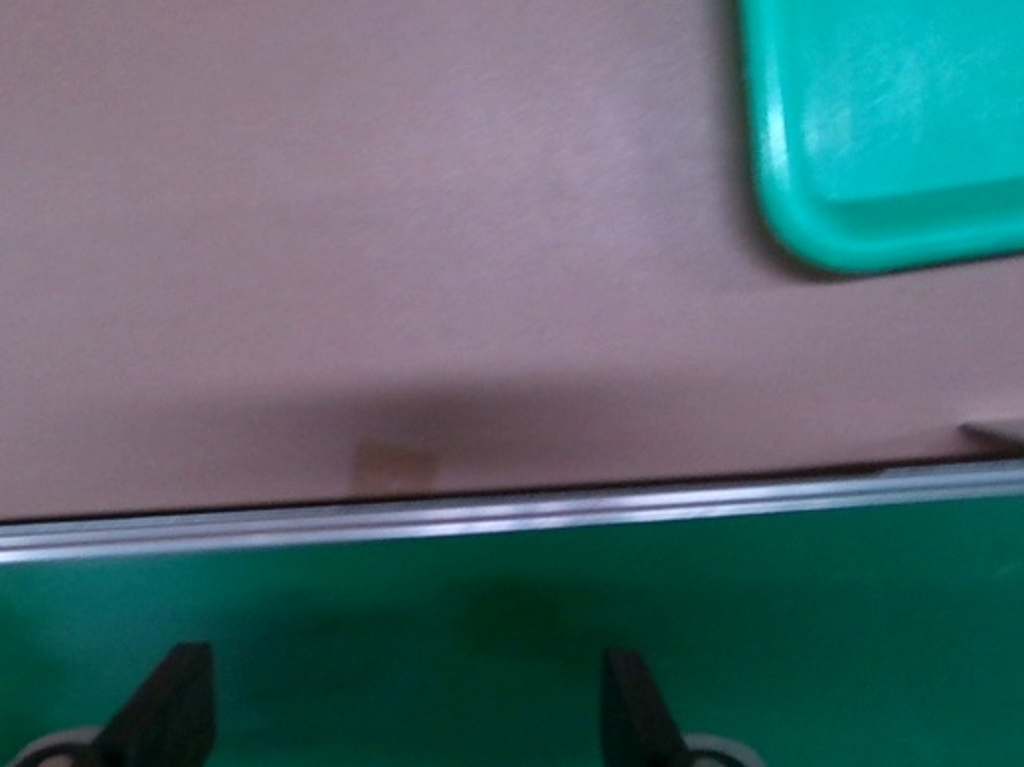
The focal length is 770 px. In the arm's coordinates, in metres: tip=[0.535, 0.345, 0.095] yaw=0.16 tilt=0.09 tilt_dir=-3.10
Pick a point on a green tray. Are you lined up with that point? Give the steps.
Green tray: at (918, 50)
Where the gripper would land: (431, 619)
Error right in the picture ≈ 0.145 m
Error up in the picture ≈ 0.156 m
Picture right, in the arm's axes = (cos(yaw), sin(yaw)) = (cos(0.16), sin(0.16)) = (0.987, 0.159)
Picture up, in the arm's axes = (-sin(yaw), cos(yaw)) = (-0.159, 0.987)
Move = error right × picture right + error up × picture up = 0.145 × (0.987, 0.159) + 0.156 × (-0.159, 0.987) = (0.118, 0.177) m
Target = tip + move = (0.535, 0.345) + (0.118, 0.177) = (0.653, 0.522) m
Length of the move = √(0.118² + 0.177²) = 0.213 m
Lined up (within 0.02 m)? 0.213 ≥ 0.02, so no
